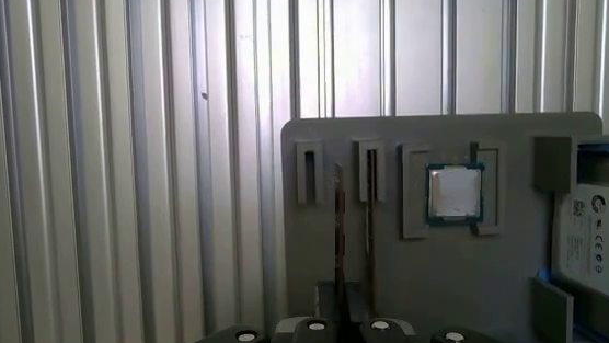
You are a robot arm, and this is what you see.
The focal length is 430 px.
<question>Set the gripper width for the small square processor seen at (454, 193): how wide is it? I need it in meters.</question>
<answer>I'd estimate 0.033 m.</answer>
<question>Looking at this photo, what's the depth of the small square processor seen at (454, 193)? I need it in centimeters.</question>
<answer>Roughly 26.1 cm from the viewpoint.</answer>
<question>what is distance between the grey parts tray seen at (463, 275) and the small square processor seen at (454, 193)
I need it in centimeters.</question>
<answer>I'd say 5.8 cm.</answer>
